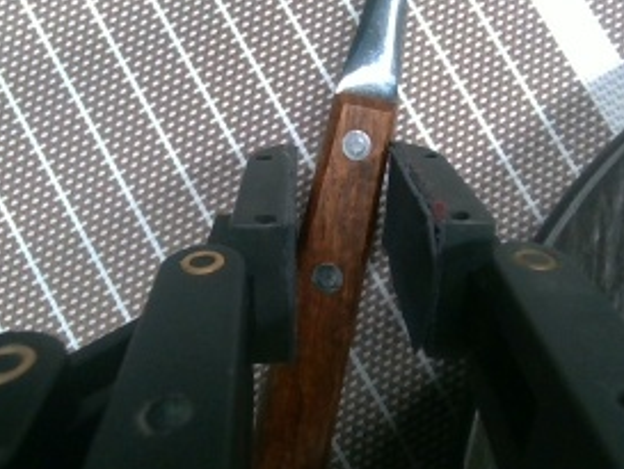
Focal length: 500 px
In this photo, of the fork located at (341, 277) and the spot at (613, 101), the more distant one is the spot at (613, 101).
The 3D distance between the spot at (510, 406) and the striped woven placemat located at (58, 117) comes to 13.2 cm.
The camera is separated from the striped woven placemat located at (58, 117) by 13.7 cm.
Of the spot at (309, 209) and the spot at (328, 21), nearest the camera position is the spot at (309, 209).
